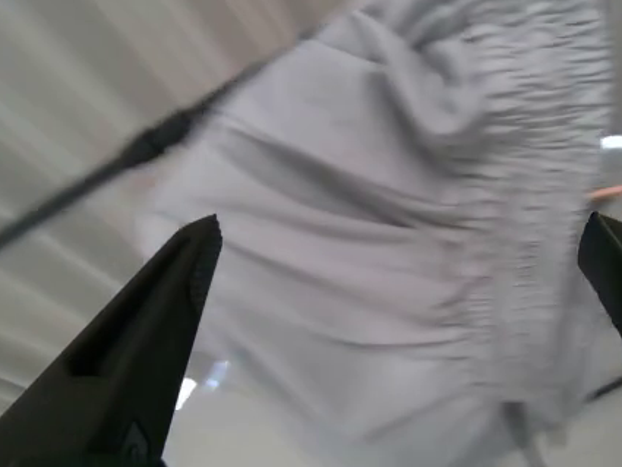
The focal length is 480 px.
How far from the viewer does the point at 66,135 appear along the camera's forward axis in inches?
47.06

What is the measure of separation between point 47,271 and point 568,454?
1465 millimetres

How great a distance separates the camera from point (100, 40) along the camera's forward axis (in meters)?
1.089

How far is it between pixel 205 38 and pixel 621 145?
4.522 ft

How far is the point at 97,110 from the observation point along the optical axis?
1.172 metres

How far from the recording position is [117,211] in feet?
4.403

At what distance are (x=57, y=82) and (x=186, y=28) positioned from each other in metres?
0.311

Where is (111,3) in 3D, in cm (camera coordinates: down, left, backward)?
(-48.4, 41.4, -105.1)

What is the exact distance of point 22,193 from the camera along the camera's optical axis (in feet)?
4.124

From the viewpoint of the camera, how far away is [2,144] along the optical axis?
118.2 centimetres

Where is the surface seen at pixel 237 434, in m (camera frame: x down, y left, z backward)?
(0.687, 0.244, -1.646)

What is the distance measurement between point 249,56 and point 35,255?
79.0 cm

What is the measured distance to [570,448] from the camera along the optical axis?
1.093m

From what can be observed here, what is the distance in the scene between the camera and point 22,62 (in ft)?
3.565

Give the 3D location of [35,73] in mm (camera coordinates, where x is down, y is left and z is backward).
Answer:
(-348, 594, -1105)

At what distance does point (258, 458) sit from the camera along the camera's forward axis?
5.074ft

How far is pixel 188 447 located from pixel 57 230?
0.893 m

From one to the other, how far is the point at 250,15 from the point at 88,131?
476 mm
